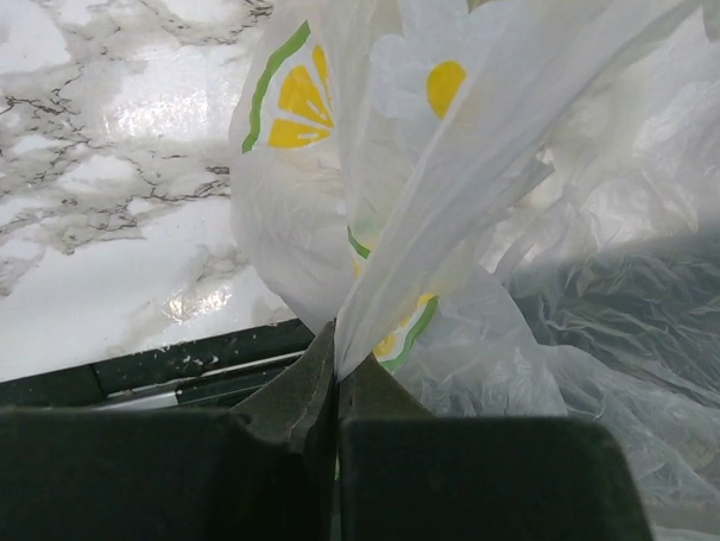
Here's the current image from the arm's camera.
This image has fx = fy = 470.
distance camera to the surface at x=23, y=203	27 centimetres.
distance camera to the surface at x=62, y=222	27 centimetres.
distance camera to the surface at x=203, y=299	29 centimetres.
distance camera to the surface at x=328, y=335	13 centimetres.
